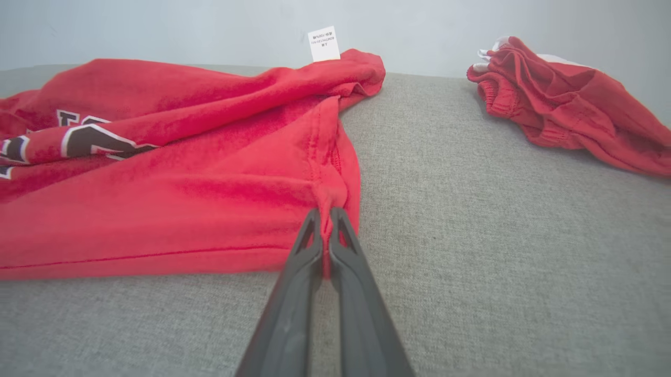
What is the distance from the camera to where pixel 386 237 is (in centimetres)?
14.4

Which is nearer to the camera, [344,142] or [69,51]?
[344,142]

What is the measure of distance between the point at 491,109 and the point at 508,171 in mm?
69

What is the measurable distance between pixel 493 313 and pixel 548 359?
1.07 inches

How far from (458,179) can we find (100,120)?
0.25 meters

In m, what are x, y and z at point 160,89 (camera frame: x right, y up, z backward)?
(-0.122, 0.084, -0.177)

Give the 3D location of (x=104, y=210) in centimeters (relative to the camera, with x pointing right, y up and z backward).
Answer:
(-13.3, -0.1, -14.6)

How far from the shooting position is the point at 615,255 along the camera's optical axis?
0.14m

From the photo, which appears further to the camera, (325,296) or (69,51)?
(69,51)

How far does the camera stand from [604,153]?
180mm

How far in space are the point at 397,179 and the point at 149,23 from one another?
0.61 meters

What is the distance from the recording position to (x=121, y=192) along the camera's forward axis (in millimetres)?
155

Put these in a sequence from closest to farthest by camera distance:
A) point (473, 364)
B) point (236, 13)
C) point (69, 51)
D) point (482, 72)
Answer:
point (473, 364) → point (482, 72) → point (236, 13) → point (69, 51)

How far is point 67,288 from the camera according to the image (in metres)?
0.13

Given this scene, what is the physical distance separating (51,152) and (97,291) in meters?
0.10

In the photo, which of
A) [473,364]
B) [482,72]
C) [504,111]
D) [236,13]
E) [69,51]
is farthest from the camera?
[69,51]

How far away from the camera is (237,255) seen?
0.13 meters

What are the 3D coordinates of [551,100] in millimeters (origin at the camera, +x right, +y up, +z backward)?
(164, 81, -186)

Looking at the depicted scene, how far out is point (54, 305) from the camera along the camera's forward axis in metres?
0.12

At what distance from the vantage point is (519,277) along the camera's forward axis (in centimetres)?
13.0

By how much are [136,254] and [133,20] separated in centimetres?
60.2

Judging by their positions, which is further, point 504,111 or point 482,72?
point 482,72

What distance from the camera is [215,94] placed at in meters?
0.19
